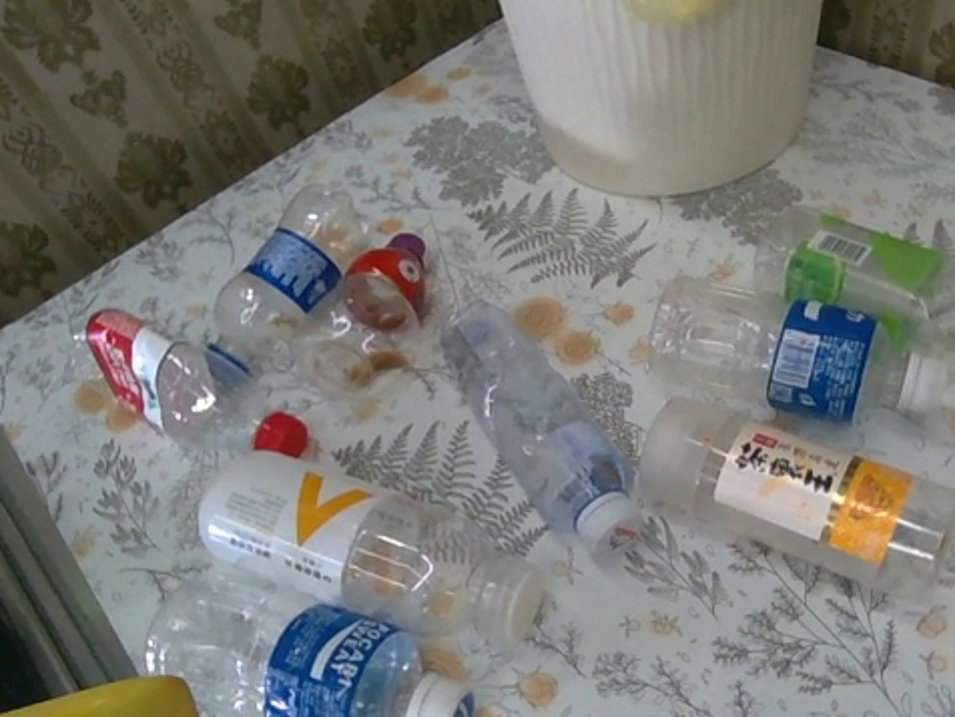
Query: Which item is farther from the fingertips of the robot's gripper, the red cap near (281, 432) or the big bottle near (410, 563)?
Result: the red cap
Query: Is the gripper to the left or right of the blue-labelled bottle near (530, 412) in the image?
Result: right
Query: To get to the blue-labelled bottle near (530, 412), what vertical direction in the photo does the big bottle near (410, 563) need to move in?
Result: up
